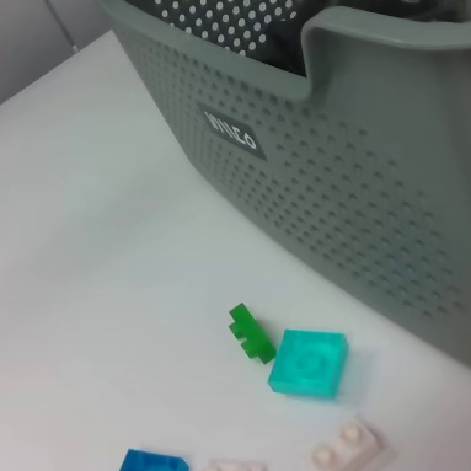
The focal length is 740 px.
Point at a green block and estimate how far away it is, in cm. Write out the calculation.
Position in the image: (251, 331)
Opposite edges: (233, 309), (269, 362)
Size in pixels = √((269 - 233)² + (362 - 309)²) = 64 px
True size ≈ 3.4 cm
Distance = focal length × true size / size in pixels = 740 × 3.4 / 64 = 39.3 cm
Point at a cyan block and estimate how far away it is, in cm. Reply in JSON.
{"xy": [308, 362], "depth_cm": 36.5}
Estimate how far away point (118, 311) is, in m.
0.459
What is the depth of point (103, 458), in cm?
38.5
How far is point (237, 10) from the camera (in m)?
0.537
